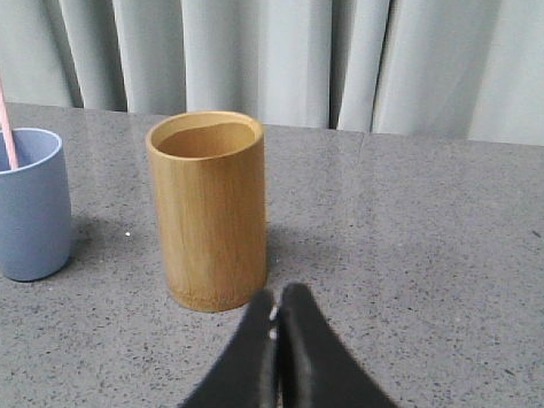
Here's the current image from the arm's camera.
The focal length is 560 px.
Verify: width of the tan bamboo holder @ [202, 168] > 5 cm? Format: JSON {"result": true}
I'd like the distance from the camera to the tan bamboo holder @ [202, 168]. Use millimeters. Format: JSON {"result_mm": 356}
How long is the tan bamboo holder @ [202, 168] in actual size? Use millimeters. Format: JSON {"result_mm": 146}
